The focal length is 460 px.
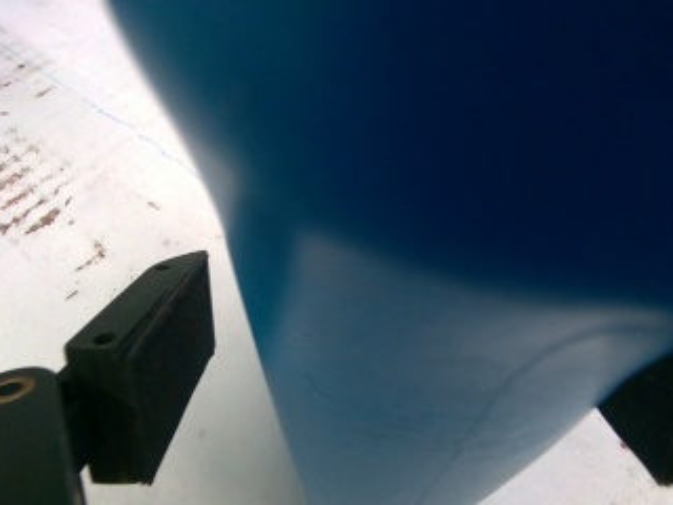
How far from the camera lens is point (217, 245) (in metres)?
0.199

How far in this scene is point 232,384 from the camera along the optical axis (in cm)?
16.5

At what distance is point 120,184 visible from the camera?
21.8 centimetres

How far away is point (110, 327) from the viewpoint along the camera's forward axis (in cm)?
6.7

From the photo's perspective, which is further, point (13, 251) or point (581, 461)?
point (13, 251)

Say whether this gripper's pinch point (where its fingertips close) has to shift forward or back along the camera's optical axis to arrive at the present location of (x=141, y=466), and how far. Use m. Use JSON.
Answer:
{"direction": "back", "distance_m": 0.044}

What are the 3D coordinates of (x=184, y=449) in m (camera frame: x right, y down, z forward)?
(-0.051, 0.066, 0.153)

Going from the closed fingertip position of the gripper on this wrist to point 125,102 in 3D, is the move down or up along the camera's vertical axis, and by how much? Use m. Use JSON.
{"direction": "up", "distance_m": 0.091}

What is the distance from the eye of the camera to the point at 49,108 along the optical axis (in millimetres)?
247

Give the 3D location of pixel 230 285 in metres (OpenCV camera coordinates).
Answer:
(-0.044, 0.013, 0.189)

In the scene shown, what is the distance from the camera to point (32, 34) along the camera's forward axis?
0.285m

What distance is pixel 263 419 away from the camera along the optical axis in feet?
0.520

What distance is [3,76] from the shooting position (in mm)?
261

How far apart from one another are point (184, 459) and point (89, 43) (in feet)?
0.851

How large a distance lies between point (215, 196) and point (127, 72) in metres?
0.116

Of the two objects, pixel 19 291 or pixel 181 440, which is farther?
pixel 19 291

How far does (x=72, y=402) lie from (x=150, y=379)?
11mm

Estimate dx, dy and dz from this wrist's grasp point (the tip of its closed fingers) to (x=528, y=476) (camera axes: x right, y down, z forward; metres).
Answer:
(0.055, 0.066, 0.037)

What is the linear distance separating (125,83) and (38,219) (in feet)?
0.328

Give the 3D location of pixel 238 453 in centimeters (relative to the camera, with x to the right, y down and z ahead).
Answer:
(-3.3, 6.7, 15.2)

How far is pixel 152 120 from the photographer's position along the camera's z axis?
24.3 centimetres

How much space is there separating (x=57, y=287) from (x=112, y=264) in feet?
0.074

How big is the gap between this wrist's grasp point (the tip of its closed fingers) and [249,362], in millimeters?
78

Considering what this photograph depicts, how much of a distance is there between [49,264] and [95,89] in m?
0.117

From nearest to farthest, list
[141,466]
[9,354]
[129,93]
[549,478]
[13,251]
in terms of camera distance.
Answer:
[141,466]
[549,478]
[9,354]
[13,251]
[129,93]

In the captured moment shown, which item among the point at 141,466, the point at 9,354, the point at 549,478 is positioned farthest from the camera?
the point at 9,354

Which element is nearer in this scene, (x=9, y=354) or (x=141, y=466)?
(x=141, y=466)
